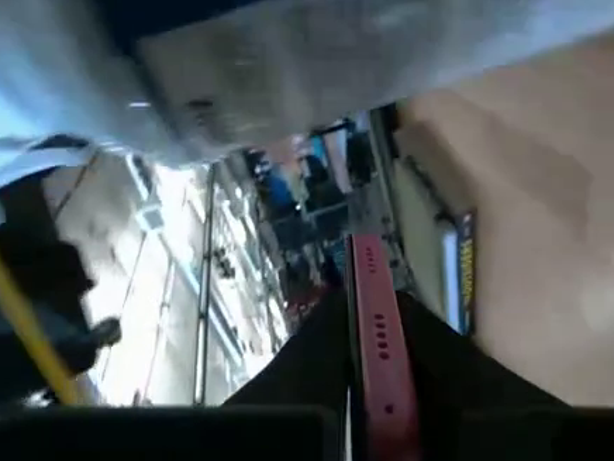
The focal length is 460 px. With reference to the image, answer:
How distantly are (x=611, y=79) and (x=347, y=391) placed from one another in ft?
0.568

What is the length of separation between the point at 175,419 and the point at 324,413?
0.45 inches

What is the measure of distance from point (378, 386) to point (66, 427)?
44mm

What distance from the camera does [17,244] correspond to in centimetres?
16.7

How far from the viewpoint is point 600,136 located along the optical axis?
0.185 m

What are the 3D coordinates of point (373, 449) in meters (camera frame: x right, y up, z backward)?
(0.009, -0.030, -0.062)

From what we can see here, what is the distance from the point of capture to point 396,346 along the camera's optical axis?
75 mm

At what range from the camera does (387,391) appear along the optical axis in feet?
0.218

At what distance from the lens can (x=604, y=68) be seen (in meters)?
0.170

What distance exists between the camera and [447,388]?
0.062m

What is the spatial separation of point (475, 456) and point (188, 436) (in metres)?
0.034

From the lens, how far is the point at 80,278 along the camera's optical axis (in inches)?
6.64

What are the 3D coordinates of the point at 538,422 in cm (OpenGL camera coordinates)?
(2.0, -1.7, -3.9)

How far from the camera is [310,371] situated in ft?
0.215

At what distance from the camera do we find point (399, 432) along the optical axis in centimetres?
6.2

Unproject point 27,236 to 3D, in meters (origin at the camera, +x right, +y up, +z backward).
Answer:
(-0.102, -0.002, -0.171)
